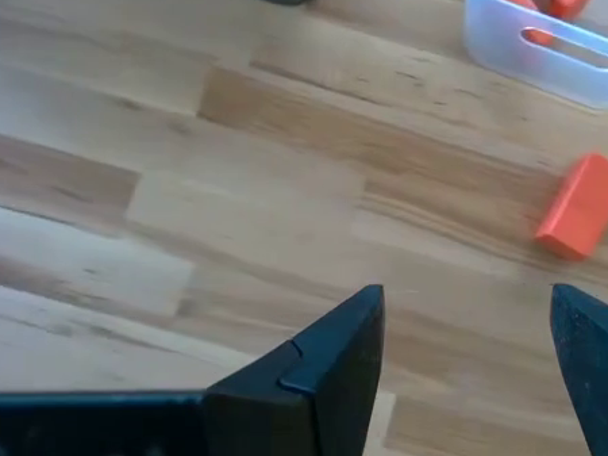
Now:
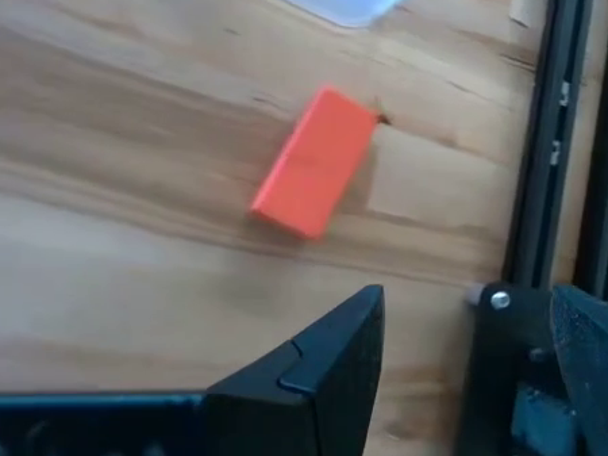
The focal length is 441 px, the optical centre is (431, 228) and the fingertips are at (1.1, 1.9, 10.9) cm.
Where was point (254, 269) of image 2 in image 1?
[536, 280]
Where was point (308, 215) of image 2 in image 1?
[581, 241]
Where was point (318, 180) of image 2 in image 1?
[587, 216]
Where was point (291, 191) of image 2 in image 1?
[571, 223]
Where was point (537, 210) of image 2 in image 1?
out of view
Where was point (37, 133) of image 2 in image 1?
[416, 186]
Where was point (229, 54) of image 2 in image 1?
[521, 134]
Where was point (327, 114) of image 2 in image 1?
[595, 170]
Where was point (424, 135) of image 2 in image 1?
out of view
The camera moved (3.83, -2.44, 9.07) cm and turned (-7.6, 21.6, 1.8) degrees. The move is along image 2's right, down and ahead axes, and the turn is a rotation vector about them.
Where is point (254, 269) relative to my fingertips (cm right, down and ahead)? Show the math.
In image 1: (536, 280)
Lens distortion: small
Without the rotation = (536, 280) rotated by (7.6, -21.6, -1.8) degrees = (368, 220)
Disparity in x = 368 − 254 = 114 px
Pixels from centre = 368 − 431 = -63 px
Depth = (focal length × move right − pixels from centre × move ahead) / disparity = (441 × 3.83 − (-63) × 9.07) / 114 = (1689.03 − (-571.41)) / 114 = 2260.44 / 114 = 19.8 cm
Right of the camera = (x − centre x) × depth / focal length = (254 − 431) × 19.8 / 441 = -7.9 cm
Down from the camera = (y − centre y) × depth / focal length = (269 − 228) × 19.8 / 441 = 1.8 cm
From the fingertips = (right, down, depth) − fingertips = (-7.9, 1.8, 19.8) − (1.1, 1.9, 10.9) = (-9.0, -0.1, 8.9) cm
Would the fingertips close on that exact spot? no
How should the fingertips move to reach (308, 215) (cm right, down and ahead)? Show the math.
In image 1: (581, 241)
Lens distortion: small
Without the rotation = (581, 241) rotated by (7.6, -21.6, -1.8) degrees = (409, 181)
Disparity in x = 409 − 308 = 101 px
Pixels from centre = 409 − 431 = -22 px
Depth = (focal length × move right − pixels from centre × move ahead) / disparity = (441 × 3.83 − (-22) × 9.07) / 101 = (1689.03 − (-199.54)) / 101 = 1888.57 / 101 = 18.7 cm
Right of the camera = (x − centre x) × depth / focal length = (308 − 431) × 18.7 / 441 = -5.2 cm
Down from the camera = (y − centre y) × depth / focal length = (215 − 228) × 18.7 / 441 = -0.6 cm
From the fingertips = (right, down, depth) − fingertips = (-5.2, -0.6, 18.7) − (1.1, 1.9, 10.9) = (-6.3, -2.5, 7.8) cm
Would the fingertips close on that exact spot? no
